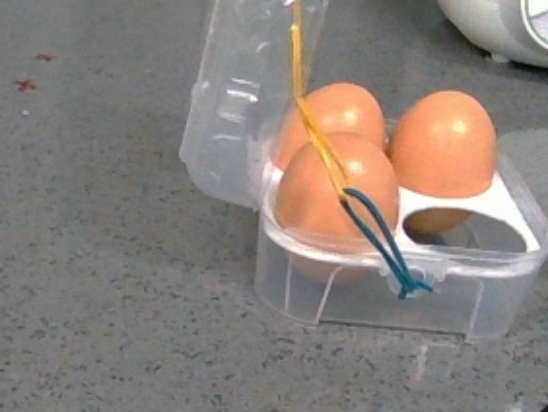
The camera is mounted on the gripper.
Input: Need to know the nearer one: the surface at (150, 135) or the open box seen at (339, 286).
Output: open box seen at (339, 286)
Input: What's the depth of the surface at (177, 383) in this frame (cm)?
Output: 23.5
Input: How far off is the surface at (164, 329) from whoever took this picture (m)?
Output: 0.257
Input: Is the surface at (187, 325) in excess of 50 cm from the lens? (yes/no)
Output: no
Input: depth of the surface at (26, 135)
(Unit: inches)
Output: 14.6
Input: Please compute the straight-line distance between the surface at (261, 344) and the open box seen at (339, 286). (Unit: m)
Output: 0.032
